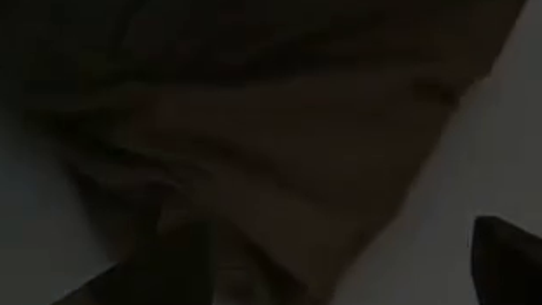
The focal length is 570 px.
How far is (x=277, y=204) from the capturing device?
0.27 m

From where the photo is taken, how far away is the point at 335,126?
283mm

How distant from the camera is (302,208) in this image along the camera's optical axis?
27.3 centimetres

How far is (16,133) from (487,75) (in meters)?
0.27

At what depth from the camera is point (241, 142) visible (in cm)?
26.5

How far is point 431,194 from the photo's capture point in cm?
31.3

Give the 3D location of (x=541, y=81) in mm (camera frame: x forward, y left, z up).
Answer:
(364, -180, 48)

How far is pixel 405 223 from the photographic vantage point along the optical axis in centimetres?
30.3

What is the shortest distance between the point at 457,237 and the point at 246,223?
12.1 cm

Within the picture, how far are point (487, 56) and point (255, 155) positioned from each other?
0.504 feet

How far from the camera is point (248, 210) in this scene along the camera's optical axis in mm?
263

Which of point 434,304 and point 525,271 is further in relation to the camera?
point 434,304

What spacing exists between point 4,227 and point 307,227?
145 millimetres

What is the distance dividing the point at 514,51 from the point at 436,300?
0.19 m

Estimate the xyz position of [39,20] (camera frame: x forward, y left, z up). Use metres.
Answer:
(0.252, 0.101, 0.058)

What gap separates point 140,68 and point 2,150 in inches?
3.64

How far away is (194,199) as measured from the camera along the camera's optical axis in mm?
259

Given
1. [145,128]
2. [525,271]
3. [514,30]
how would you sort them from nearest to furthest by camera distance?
1. [525,271]
2. [145,128]
3. [514,30]

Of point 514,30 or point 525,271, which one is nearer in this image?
point 525,271

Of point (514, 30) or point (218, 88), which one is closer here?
point (218, 88)

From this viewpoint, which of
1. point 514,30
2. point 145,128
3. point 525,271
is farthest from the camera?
point 514,30

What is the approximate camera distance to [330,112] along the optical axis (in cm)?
28.1

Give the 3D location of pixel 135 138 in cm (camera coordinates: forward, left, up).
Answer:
(25.8, 6.1, 0.6)
